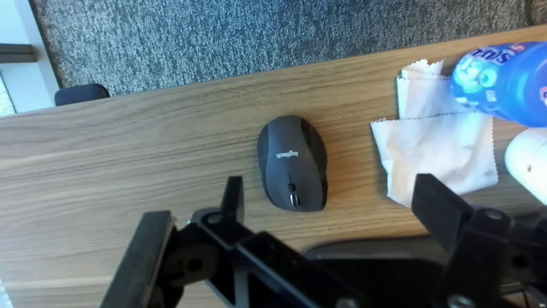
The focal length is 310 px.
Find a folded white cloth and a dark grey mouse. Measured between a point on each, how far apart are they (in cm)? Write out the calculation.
Folded white cloth: at (440, 149), depth: about 29.4 cm
Dark grey mouse: at (292, 165), depth: about 28.8 cm
Offset across the image: about 14.0 cm
Depth offset = 29.4 - 28.8 = 0.6 cm
Straight-line distance = sqrt(offset across the image^2 + depth offset^2) = sqrt(14.0^2 + 0.6^2) = 14.0 cm
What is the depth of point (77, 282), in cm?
42.1
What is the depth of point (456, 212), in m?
0.13
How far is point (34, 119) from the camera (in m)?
0.36
